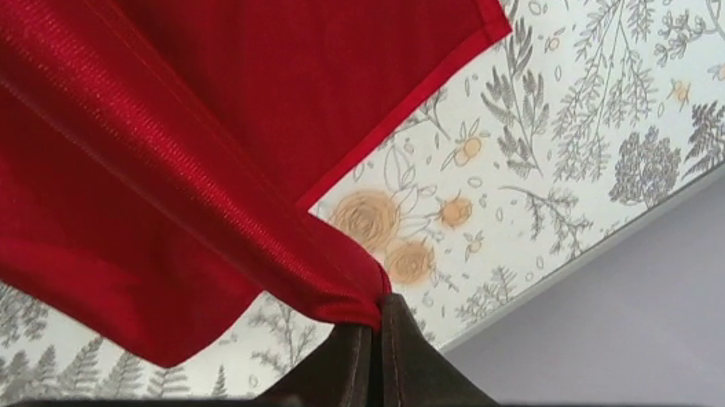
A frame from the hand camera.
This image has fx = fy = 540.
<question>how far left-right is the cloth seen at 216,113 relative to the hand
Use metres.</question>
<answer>Close to 0.070 m left.</answer>
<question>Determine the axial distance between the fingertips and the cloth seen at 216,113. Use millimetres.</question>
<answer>Roughly 105 mm.</answer>
